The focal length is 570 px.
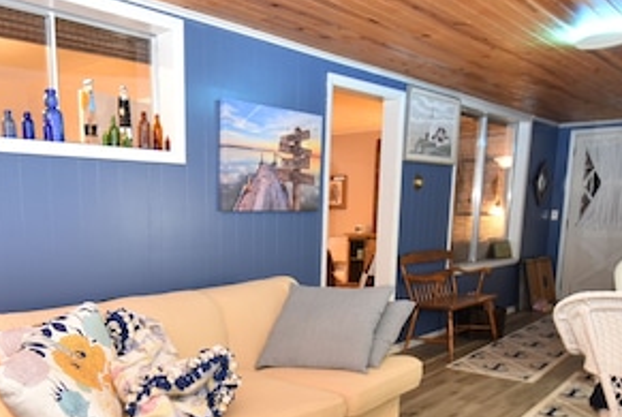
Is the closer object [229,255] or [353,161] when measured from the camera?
[229,255]

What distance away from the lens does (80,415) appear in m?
1.54

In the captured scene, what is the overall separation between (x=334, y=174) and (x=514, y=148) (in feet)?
8.51

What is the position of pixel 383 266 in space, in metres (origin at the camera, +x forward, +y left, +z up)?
(5.01, -0.58, -0.52)

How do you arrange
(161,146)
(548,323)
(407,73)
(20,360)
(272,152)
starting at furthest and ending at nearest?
(548,323) > (407,73) > (272,152) > (161,146) > (20,360)

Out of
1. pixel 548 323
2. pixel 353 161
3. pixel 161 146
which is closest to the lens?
pixel 161 146

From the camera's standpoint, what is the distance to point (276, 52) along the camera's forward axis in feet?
12.2

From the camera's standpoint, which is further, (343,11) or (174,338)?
(343,11)

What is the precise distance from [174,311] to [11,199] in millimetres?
887

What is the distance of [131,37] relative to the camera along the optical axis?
3067mm

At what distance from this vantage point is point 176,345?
2.53m

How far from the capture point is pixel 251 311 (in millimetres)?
2989

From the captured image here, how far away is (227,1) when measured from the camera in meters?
3.02

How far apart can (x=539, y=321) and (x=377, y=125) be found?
3217 mm

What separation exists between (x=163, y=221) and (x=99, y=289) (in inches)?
21.1

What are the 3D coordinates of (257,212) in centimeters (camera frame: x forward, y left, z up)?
(363, 36, -4)

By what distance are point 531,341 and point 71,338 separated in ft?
15.6

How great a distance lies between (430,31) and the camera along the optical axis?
365 cm

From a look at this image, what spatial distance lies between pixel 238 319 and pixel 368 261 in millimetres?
4614

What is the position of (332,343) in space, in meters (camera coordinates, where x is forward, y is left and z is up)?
(2.82, -0.09, -0.68)

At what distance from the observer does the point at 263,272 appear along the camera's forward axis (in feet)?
12.2

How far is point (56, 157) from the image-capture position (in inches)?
99.6

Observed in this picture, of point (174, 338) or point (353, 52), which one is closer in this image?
point (174, 338)
